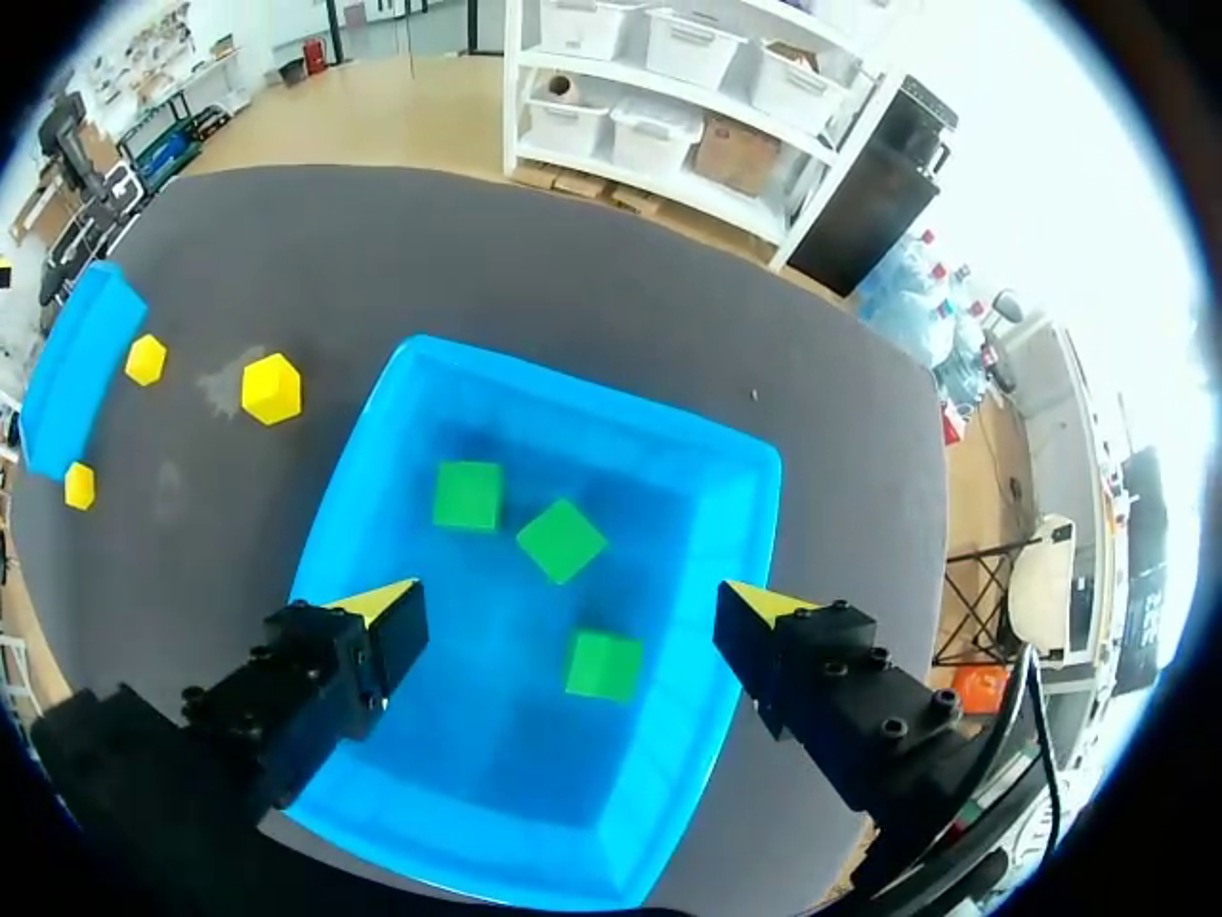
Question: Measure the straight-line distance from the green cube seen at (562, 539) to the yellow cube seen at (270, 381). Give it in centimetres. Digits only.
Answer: 19.5

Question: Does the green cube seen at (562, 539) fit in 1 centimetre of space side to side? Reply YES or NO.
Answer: NO.

